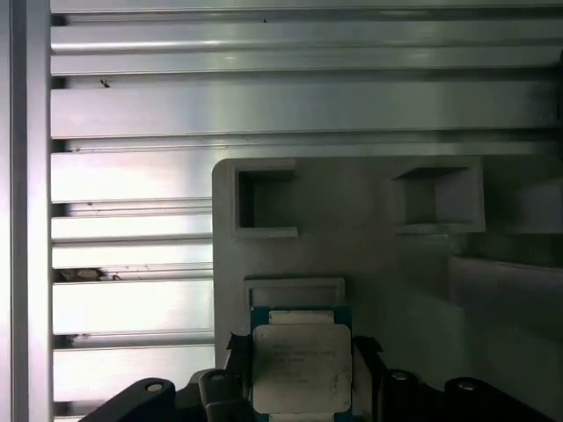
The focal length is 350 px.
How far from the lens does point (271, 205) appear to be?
20.7 cm

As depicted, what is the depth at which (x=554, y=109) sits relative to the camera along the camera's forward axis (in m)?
0.22

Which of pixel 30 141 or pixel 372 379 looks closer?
pixel 372 379

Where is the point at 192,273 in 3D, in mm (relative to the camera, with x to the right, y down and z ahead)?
(-53, 35, 210)

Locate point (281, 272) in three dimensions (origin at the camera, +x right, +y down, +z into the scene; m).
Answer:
(0.001, 0.033, 0.205)

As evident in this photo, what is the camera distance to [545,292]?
137 mm

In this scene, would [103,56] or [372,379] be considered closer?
[372,379]

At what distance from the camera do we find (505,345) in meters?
0.21

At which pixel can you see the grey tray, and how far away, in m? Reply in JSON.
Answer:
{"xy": [352, 255], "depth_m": 0.206}

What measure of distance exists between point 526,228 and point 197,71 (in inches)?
8.38

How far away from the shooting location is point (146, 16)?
216mm

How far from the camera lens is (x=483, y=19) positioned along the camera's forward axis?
0.22 m

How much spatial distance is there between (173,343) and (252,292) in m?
0.06

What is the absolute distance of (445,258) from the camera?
0.679 ft

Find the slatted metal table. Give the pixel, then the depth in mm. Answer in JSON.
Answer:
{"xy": [133, 115], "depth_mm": 212}

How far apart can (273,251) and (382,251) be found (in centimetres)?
6.5

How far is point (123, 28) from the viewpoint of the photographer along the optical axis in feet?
0.70

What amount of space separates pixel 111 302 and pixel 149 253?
0.04 meters
